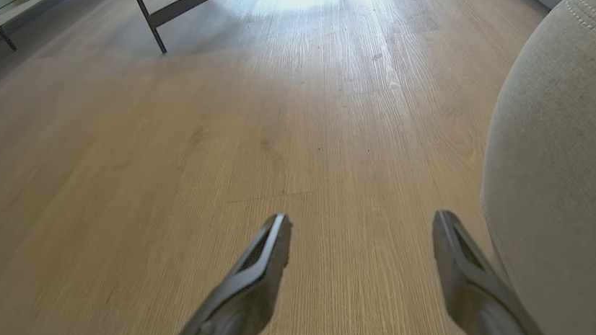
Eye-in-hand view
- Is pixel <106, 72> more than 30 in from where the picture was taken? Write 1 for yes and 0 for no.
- 1
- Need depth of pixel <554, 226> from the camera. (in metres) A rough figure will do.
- 0.20 m
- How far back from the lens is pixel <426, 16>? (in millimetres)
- 1002 mm
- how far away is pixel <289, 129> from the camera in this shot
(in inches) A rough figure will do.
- 29 in
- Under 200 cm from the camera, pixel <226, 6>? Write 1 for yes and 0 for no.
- 1
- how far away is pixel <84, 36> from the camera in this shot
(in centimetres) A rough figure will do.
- 154 cm
